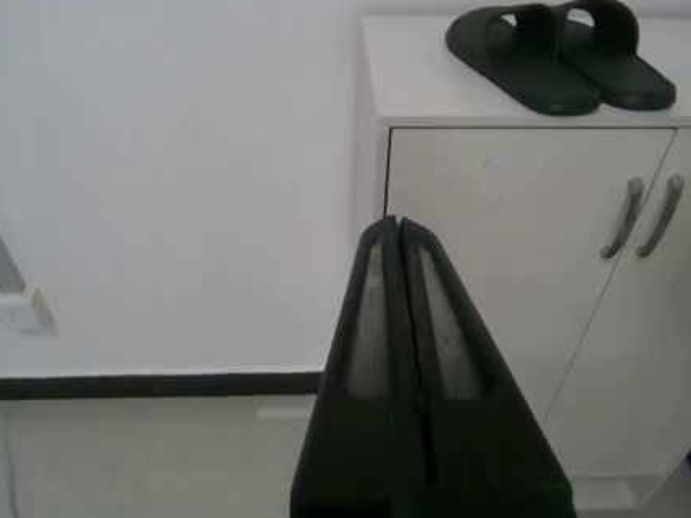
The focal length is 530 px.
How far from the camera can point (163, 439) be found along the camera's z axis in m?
0.93

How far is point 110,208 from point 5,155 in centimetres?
13.5

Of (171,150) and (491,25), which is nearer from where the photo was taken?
(491,25)

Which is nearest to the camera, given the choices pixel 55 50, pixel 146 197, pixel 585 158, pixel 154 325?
pixel 585 158

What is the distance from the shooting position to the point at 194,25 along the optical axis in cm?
57.3

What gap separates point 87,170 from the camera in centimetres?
67.6

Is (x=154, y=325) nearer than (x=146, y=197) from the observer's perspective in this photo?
No

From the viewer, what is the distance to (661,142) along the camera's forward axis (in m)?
0.40

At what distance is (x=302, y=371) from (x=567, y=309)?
0.56 m

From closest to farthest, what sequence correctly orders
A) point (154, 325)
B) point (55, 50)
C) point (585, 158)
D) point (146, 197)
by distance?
point (585, 158) < point (55, 50) < point (146, 197) < point (154, 325)

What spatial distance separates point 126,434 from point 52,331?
0.22 m

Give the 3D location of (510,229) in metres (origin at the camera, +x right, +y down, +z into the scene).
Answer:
(0.141, -0.025, 0.449)

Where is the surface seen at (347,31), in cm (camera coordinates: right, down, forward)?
(0.2, -25.5, 58.5)

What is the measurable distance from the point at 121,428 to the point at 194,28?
702 millimetres

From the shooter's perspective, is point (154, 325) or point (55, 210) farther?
point (154, 325)

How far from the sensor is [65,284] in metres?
0.80

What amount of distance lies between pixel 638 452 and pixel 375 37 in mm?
658

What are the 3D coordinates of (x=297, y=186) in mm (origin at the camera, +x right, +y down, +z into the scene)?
(-66, -98, 708)

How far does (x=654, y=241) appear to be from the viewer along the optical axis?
0.46 m

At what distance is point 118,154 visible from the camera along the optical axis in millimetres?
664

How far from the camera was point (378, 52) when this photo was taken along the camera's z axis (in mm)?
475

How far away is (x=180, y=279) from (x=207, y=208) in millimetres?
144

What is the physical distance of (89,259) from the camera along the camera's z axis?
77.1cm
